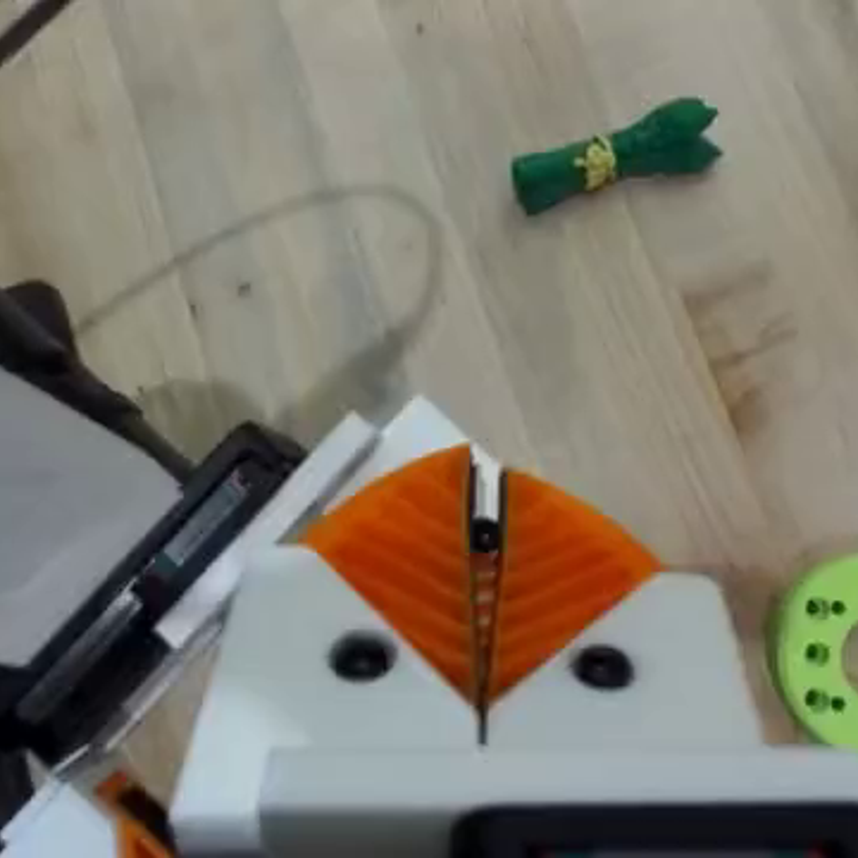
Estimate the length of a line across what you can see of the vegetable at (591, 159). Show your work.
Physical span: about 9.4 cm
Endpoints: (510, 180), (705, 132)
Span in pixels = sqrt((705 - 510)^2 + (180 - 132)^2) = 201 px
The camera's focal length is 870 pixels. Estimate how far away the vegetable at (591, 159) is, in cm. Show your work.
Depth = focal length * physical span / span in pixels = 870 * 9.4 / 201 = 40.7 cm
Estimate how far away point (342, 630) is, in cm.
13.8
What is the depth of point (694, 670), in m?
0.127
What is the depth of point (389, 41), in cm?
44.9
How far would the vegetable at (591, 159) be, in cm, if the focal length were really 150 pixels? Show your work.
Depth = focal length * physical span / span in pixels = 150 * 9.4 / 201 = 7.0 cm
